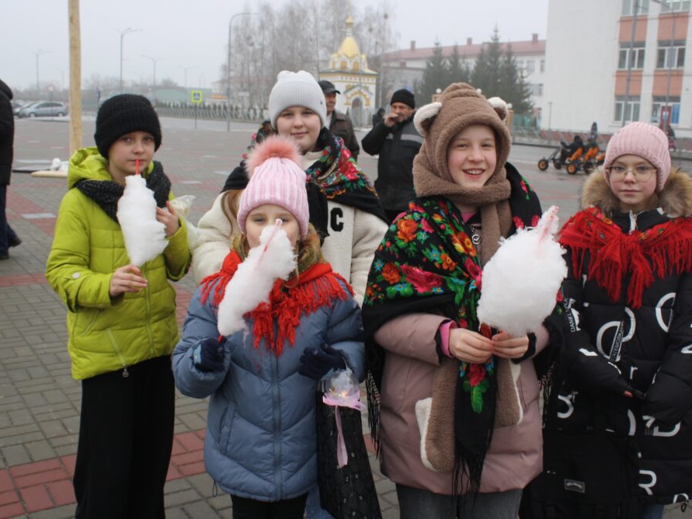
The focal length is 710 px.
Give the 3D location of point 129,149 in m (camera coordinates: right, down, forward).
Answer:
(-0.86, -0.43, 2.81)

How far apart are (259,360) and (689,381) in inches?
64.5

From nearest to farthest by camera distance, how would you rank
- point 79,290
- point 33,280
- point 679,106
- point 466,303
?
point 466,303
point 79,290
point 33,280
point 679,106

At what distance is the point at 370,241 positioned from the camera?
3310mm

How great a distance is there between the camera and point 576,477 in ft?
9.54

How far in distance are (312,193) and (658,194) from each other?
1445mm

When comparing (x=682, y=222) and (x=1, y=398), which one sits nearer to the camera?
(x=682, y=222)

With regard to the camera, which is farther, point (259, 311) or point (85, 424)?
point (85, 424)

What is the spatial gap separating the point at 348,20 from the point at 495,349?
65786 mm

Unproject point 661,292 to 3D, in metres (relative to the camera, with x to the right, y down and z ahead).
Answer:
(1.24, 0.13, 2.78)

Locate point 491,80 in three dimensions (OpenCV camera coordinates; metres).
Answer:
(14.04, -17.32, 68.63)

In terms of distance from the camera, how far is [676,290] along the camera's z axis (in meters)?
2.79

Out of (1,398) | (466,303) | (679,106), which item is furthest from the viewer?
(679,106)

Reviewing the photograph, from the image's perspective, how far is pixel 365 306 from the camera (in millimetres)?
2429

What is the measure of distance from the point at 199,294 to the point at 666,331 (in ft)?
5.91

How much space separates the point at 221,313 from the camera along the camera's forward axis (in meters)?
2.13

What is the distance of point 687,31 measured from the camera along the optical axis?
47039mm

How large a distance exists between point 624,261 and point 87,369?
2144 mm

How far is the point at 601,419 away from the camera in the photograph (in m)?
2.86

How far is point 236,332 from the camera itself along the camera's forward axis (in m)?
2.40

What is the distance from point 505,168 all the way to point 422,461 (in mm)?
1037

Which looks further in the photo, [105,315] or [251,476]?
[105,315]

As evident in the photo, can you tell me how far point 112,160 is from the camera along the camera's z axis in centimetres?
286
